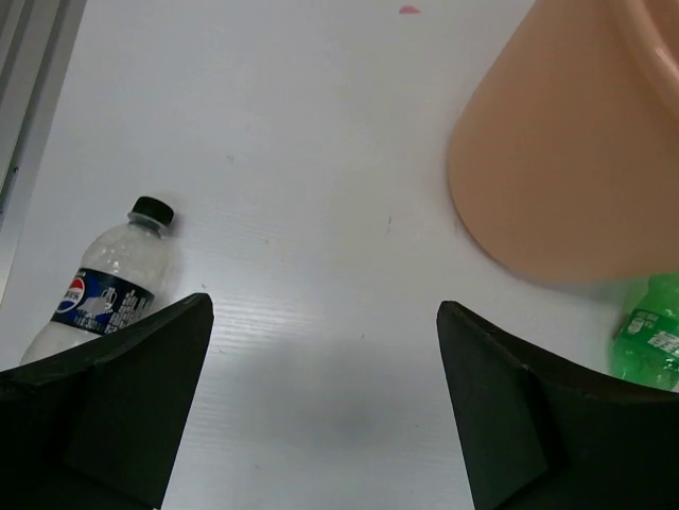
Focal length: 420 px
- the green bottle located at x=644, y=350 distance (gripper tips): 34.0 centimeters
